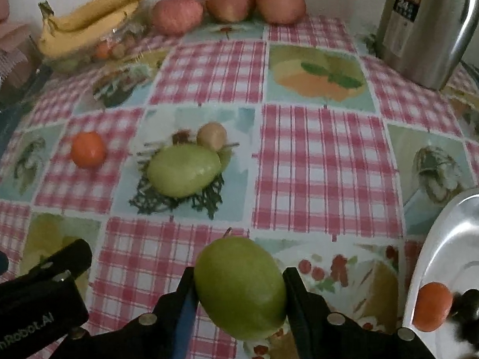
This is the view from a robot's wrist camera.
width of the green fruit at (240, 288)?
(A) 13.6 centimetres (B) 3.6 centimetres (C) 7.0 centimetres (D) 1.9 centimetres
(B) 3.6 centimetres

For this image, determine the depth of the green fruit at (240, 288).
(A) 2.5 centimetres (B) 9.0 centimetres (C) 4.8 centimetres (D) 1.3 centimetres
(B) 9.0 centimetres

